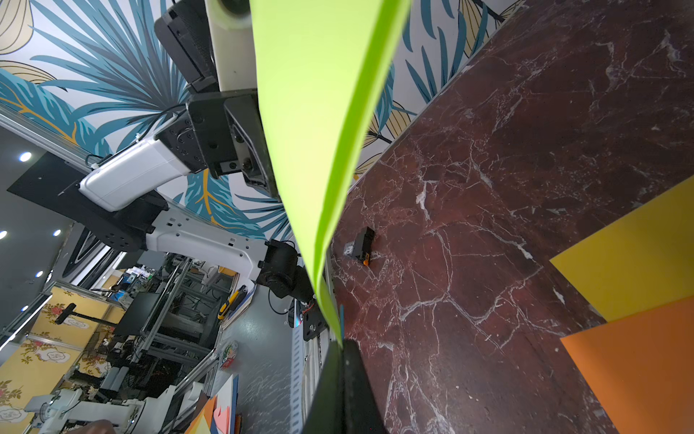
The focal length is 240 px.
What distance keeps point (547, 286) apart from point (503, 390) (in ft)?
0.353

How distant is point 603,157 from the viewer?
270 millimetres

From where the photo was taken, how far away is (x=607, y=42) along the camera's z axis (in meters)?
0.331

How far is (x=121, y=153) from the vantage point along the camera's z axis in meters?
0.326

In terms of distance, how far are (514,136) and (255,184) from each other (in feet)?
1.270

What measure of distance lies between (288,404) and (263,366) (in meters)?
0.148

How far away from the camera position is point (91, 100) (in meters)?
0.578

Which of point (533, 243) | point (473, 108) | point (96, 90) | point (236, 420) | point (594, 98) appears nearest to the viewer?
point (533, 243)

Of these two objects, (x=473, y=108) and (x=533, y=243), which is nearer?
(x=533, y=243)

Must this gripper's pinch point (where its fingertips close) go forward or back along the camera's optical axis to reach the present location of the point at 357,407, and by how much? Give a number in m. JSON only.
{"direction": "back", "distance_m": 0.032}

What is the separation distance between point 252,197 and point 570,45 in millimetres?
774

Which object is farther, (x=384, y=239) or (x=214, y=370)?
(x=214, y=370)

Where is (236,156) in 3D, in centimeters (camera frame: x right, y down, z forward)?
(-9.0, -4.6, 21.0)

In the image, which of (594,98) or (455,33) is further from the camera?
(455,33)

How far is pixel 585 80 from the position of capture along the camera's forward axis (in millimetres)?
329

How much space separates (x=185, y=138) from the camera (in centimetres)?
27.6

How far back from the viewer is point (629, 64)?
296 mm

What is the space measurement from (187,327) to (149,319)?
1.285ft

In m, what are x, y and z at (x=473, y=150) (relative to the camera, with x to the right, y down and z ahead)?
(0.228, -0.101, 0.417)

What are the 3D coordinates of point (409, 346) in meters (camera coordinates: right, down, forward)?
(0.094, 0.169, 0.334)

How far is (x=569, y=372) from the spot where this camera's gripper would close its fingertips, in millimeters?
245

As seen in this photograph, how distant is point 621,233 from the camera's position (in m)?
0.230

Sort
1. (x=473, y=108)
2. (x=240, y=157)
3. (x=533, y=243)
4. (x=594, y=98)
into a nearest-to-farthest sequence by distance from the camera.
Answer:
1. (x=240, y=157)
2. (x=533, y=243)
3. (x=594, y=98)
4. (x=473, y=108)

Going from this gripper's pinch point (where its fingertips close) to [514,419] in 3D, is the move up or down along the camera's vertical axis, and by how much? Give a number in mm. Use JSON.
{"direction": "down", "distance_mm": 126}

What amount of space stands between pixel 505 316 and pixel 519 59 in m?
0.428

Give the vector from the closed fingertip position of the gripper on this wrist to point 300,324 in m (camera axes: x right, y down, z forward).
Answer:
(-0.090, 0.179, 0.446)

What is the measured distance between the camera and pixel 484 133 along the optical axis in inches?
16.51
